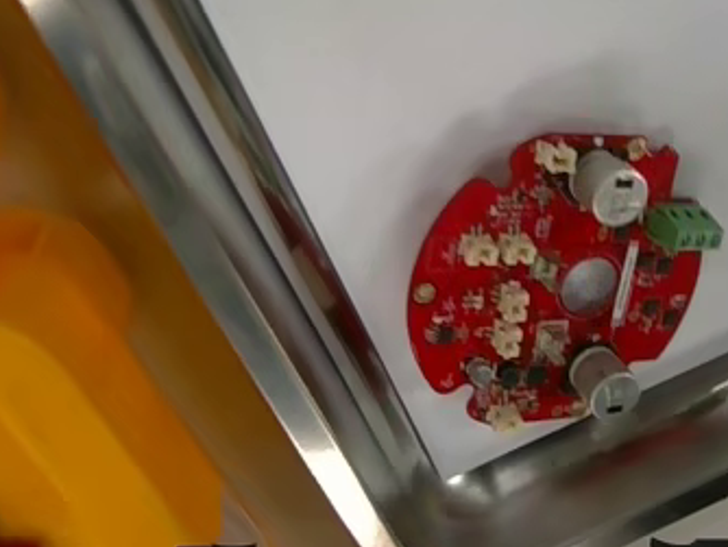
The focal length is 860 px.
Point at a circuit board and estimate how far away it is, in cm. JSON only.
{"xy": [508, 297], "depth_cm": 23.2}
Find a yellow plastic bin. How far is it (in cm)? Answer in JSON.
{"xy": [66, 432], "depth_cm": 16.8}
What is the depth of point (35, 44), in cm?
20.5
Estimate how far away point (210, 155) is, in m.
0.207
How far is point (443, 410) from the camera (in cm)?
26.0
